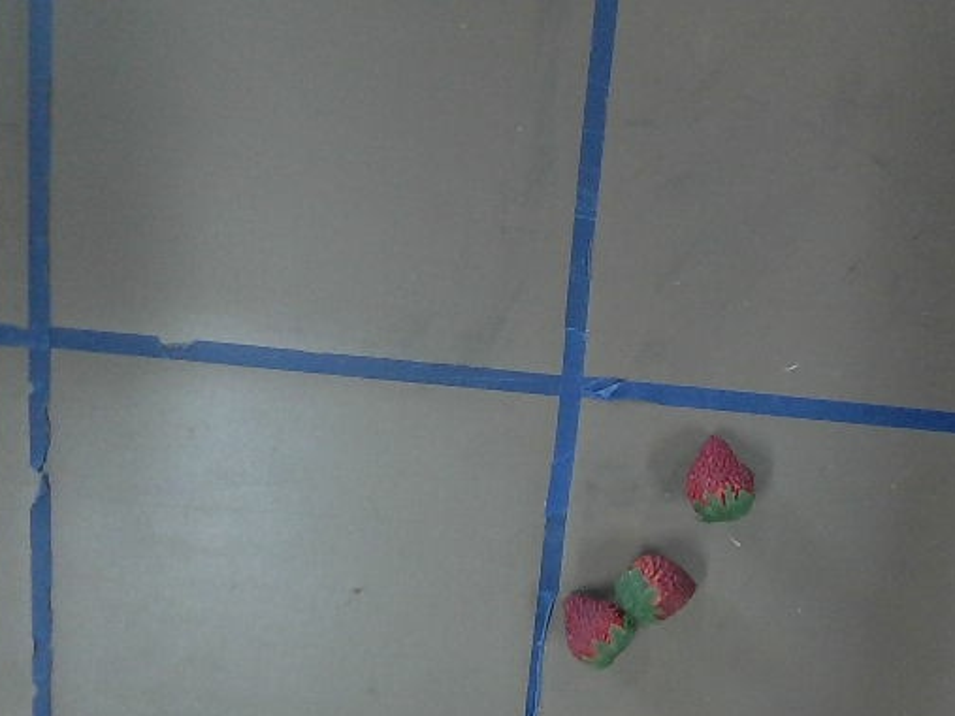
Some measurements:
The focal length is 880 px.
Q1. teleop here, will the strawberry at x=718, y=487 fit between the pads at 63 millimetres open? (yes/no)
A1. yes

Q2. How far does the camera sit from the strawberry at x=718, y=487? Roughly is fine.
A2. around 392 millimetres

